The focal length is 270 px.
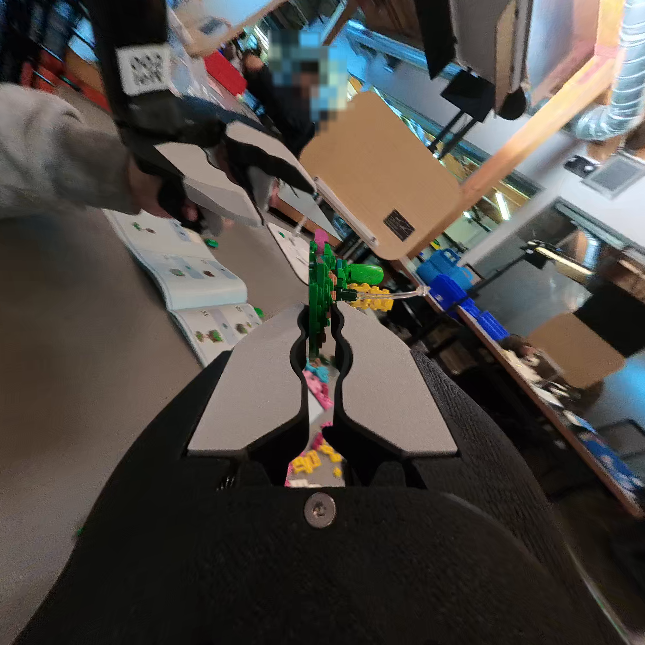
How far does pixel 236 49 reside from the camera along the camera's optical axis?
1588 millimetres

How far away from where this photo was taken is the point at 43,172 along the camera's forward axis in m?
0.208

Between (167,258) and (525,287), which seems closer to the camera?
(167,258)

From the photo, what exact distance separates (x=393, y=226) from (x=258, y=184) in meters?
0.467

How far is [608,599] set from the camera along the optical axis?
2.604 m

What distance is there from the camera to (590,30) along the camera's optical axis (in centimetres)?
211.6

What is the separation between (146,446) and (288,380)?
0.038 metres

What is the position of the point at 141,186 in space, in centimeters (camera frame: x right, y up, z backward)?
(-15.5, 11.7, -23.3)

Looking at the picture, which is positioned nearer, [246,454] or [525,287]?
[246,454]

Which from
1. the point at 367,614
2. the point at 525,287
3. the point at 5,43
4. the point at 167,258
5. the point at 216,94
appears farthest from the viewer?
the point at 525,287

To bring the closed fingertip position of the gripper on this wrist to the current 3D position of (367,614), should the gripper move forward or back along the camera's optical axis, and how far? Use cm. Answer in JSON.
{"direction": "back", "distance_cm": 10.6}

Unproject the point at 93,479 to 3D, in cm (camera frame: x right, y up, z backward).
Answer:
(-14.7, -10.1, -17.5)

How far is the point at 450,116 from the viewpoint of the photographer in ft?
13.719

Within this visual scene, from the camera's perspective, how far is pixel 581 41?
2.171m

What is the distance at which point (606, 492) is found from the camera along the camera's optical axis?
1.238 m

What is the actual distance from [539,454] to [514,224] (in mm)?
2815

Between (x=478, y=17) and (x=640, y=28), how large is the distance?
219.6 cm

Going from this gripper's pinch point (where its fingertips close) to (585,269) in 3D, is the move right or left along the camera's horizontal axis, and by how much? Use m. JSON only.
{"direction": "right", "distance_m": 1.379}

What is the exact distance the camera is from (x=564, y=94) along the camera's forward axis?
7.642 feet

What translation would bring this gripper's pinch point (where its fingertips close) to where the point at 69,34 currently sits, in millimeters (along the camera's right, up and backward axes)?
(-497, 559, -388)

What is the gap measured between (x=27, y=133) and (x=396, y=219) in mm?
590

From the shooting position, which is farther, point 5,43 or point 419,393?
point 5,43

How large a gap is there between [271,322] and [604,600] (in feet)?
15.143

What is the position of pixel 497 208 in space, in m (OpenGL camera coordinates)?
(2.507, 1.638, -3.888)

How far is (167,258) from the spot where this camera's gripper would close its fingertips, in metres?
0.296

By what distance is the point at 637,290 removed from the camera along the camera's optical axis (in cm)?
324.7

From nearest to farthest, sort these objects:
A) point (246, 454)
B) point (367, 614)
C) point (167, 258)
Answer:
1. point (367, 614)
2. point (246, 454)
3. point (167, 258)
